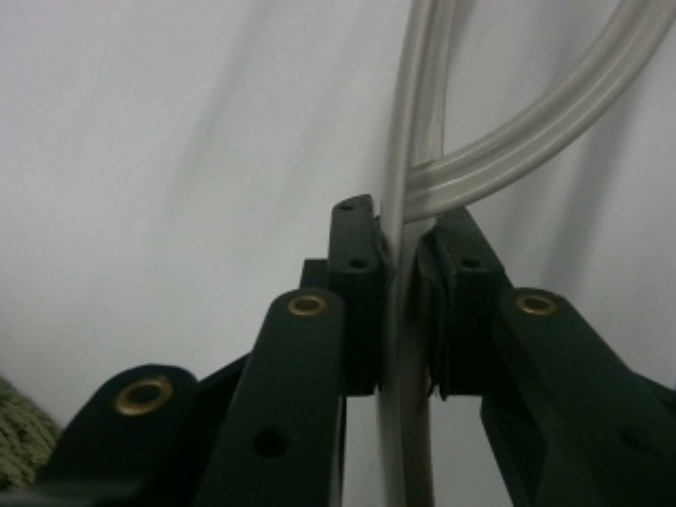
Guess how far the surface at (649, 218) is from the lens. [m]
0.119 m
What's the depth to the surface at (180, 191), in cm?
19.9 cm
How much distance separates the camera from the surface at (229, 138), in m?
0.195 m
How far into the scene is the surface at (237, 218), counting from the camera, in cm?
18.1 cm
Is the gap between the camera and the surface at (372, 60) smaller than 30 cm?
yes
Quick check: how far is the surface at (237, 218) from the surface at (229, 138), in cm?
3.8 cm
